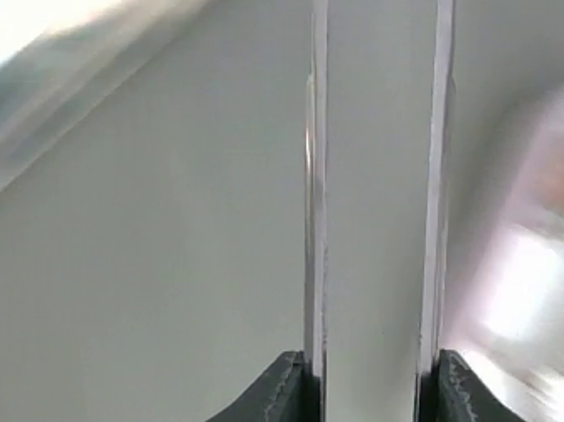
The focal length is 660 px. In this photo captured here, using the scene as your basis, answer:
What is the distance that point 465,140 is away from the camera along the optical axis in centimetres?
31.4

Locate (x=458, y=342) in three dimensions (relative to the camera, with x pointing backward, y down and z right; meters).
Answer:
(-0.287, 0.059, 0.080)

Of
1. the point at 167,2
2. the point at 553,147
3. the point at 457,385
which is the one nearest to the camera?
the point at 457,385

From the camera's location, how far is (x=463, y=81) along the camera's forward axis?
12.32 inches

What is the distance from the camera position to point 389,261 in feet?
1.047

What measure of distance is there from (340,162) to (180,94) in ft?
0.262

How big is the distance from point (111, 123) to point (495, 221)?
180 mm

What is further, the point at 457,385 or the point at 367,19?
the point at 367,19

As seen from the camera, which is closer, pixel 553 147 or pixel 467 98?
pixel 553 147

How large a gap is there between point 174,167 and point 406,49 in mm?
122

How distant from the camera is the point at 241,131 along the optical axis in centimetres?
31.8

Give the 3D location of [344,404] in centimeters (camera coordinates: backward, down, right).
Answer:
(-32.5, 9.8, 3.1)

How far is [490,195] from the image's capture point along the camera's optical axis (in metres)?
0.313

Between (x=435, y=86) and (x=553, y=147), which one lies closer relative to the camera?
(x=553, y=147)

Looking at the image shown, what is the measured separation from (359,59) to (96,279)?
16.2 cm

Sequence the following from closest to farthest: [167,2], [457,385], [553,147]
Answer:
[457,385] < [553,147] < [167,2]

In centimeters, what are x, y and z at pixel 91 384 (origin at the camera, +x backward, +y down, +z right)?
(-32.9, 8.5, -9.3)

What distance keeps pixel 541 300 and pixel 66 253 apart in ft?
0.739

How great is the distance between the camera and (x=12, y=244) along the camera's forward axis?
325mm

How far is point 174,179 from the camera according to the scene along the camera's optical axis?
0.321m

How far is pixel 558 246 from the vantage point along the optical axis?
0.289m

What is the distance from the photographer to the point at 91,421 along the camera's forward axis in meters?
0.330

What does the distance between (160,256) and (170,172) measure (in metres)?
0.040
